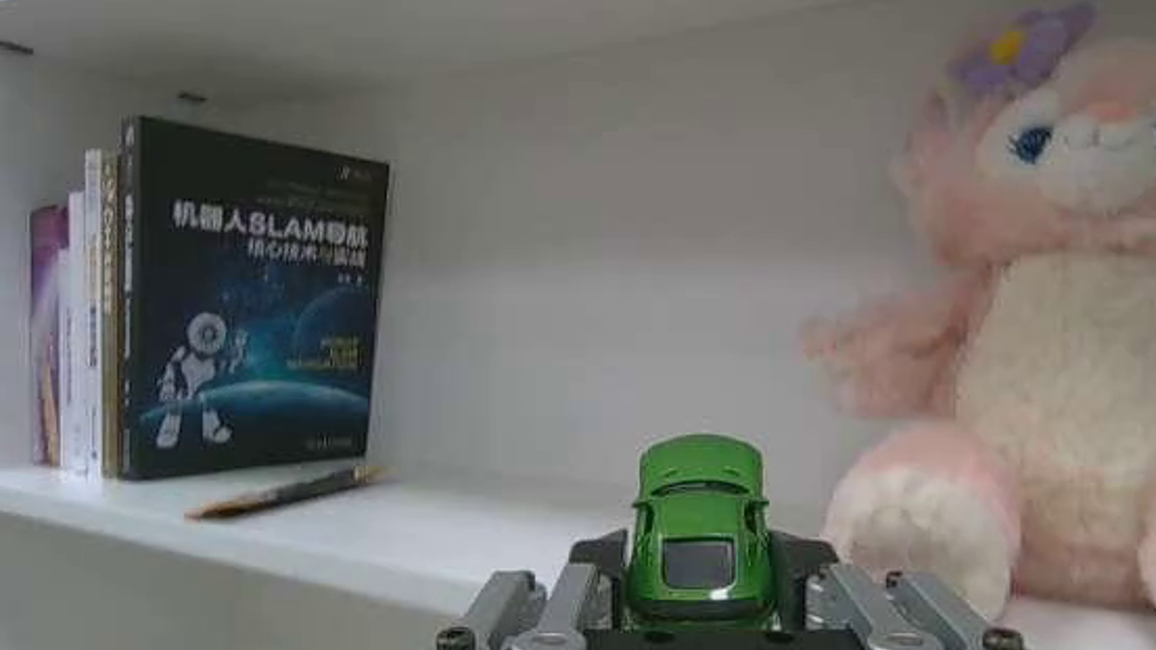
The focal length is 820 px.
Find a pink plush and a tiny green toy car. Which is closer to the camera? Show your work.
Pink plush: pixel (1113, 203), depth ≈ 33.5 cm
Tiny green toy car: pixel (699, 569), depth ≈ 17.9 cm
Compare the depths: 17.9 < 33.5
Closer to the camera: tiny green toy car
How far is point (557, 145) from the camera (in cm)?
61.6
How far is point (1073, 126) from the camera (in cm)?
34.5
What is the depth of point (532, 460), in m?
0.635
